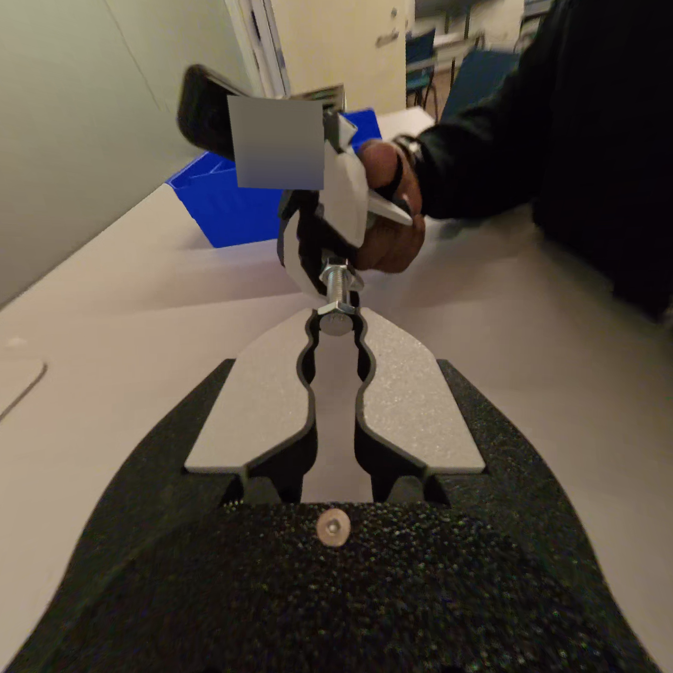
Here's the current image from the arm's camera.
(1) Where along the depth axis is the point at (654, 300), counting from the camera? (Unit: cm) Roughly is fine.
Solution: 20
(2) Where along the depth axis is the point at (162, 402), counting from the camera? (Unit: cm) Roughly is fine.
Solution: 24
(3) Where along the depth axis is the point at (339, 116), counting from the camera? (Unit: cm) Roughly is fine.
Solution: 17
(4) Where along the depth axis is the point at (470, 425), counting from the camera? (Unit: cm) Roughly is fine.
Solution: 7
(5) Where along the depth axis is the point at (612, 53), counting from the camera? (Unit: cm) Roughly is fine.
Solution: 19
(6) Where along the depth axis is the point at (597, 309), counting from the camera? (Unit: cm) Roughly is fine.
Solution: 23
